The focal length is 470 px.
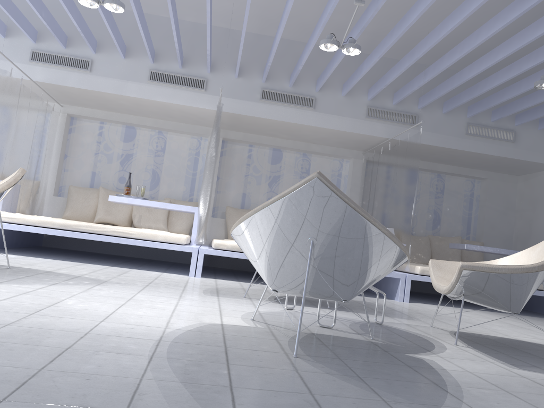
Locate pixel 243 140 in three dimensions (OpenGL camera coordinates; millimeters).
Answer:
(-427, 935, -6940)

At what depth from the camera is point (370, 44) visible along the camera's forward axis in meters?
5.95

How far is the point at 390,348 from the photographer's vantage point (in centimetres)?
230

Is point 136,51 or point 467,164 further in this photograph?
point 467,164

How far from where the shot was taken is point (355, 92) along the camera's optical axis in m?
6.17

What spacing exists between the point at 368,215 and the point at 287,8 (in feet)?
9.02

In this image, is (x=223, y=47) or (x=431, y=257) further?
(x=431, y=257)

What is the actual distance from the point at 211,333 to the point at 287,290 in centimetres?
40

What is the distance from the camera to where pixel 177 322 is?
7.44 ft

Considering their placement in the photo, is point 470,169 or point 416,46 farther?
point 470,169

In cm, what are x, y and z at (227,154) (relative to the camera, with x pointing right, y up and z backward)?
(-68, 75, -710)

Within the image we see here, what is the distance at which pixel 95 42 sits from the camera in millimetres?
5718

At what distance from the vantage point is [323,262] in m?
2.09

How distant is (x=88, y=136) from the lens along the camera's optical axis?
6848 millimetres

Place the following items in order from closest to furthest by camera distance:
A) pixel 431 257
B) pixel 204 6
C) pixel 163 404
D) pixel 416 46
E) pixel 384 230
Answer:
pixel 163 404
pixel 384 230
pixel 416 46
pixel 204 6
pixel 431 257

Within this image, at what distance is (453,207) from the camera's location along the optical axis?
296 inches

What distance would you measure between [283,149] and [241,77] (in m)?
1.52

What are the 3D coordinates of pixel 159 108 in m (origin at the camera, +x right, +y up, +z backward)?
(-1.47, 1.25, -6.18)

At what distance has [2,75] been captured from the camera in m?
4.76

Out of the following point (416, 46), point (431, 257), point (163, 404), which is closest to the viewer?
point (163, 404)

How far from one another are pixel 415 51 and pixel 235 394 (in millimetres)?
4311

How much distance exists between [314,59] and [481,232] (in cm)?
381

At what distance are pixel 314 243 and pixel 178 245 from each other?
293 centimetres
